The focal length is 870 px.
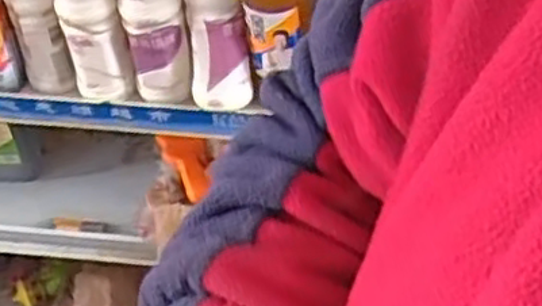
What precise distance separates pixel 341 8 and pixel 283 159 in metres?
0.068

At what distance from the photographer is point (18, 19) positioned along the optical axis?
2.998 ft

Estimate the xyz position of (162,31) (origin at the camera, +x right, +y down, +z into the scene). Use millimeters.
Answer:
(-111, -124, 891)

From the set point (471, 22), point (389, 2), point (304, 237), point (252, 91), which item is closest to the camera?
point (471, 22)

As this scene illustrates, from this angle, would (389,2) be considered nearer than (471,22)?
No

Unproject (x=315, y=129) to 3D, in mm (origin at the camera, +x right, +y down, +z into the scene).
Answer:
(19, -10, 377)

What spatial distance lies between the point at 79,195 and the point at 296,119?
0.882 metres

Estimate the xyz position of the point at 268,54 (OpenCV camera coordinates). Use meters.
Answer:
(-0.003, -0.101, 0.895)

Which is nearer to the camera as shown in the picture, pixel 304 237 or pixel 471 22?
pixel 471 22

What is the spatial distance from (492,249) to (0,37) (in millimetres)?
789

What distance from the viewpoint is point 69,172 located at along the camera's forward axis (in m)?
1.248

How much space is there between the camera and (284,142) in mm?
383

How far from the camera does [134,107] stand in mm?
956

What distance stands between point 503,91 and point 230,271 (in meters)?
0.135

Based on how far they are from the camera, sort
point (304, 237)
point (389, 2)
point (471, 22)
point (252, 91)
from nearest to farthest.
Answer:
point (471, 22) < point (389, 2) < point (304, 237) < point (252, 91)

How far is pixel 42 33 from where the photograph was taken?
918 millimetres

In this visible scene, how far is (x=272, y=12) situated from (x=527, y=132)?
0.621 m

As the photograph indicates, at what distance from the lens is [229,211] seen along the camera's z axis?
37.3 cm

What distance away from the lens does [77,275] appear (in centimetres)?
136.2

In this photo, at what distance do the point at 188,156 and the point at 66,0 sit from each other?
0.350m

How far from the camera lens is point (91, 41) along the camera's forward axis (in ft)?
2.994

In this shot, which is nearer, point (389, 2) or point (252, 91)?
point (389, 2)

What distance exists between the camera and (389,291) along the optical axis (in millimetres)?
284
